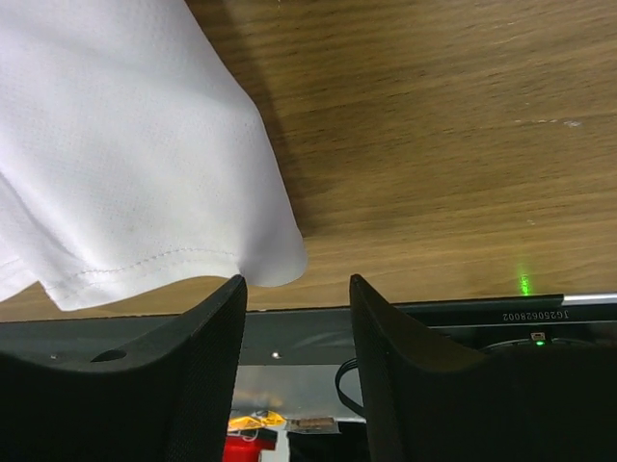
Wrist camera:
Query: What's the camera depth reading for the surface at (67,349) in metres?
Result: roughly 0.355 m
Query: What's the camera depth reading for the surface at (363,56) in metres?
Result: roughly 0.090 m
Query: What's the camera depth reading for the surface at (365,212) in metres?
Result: roughly 0.144 m
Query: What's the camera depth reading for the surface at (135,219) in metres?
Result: roughly 0.132 m
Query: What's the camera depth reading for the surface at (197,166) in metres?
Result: roughly 0.115 m
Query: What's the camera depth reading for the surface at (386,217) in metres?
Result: roughly 0.146 m
